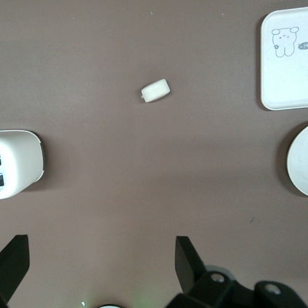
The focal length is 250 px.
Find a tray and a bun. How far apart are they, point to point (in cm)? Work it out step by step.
Tray: at (292, 63), depth: about 58.0 cm
Bun: at (155, 90), depth: about 57.2 cm
Offset in the image plane: about 33.0 cm
Depth offset = 58.0 - 57.2 = 0.8 cm
Total distance = sqrt(offset in the image plane^2 + depth offset^2) = sqrt(33.0^2 + 0.8^2) = 33.0 cm
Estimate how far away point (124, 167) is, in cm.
63.9
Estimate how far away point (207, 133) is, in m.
0.619
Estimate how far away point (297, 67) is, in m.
0.580
